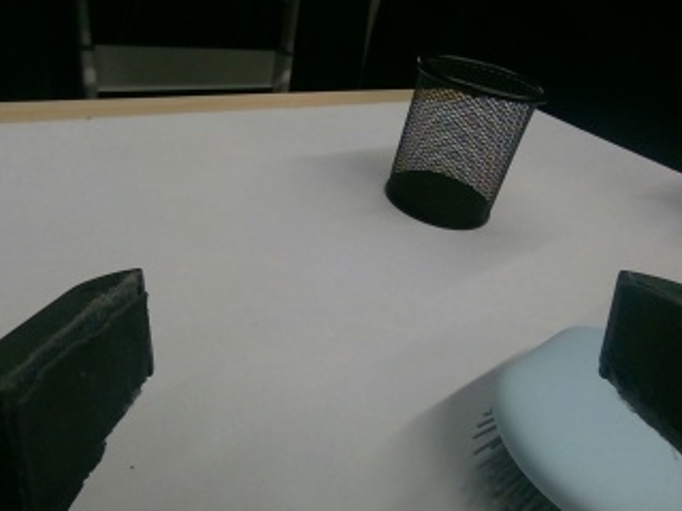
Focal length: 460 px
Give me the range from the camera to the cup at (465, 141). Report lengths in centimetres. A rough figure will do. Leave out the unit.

30

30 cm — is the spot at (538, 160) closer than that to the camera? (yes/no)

No.

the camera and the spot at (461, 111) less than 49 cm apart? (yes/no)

Yes.

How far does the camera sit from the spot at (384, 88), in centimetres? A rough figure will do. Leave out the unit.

178

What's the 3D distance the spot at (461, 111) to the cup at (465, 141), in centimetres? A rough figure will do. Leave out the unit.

2

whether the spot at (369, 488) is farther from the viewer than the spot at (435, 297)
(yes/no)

No.

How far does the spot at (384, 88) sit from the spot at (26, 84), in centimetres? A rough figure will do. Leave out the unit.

117

